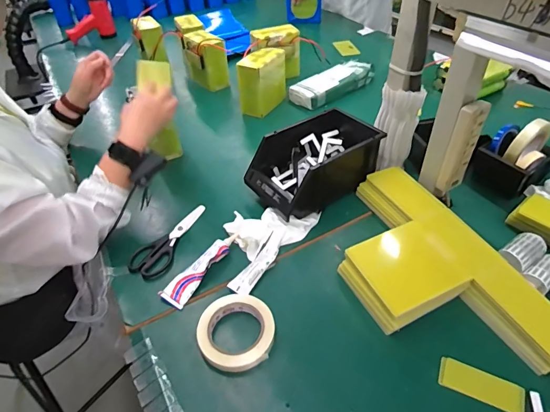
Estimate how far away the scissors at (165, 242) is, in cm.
71.2
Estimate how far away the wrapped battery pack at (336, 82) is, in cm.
112.6
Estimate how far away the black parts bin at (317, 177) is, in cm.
76.8
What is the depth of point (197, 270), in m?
0.628
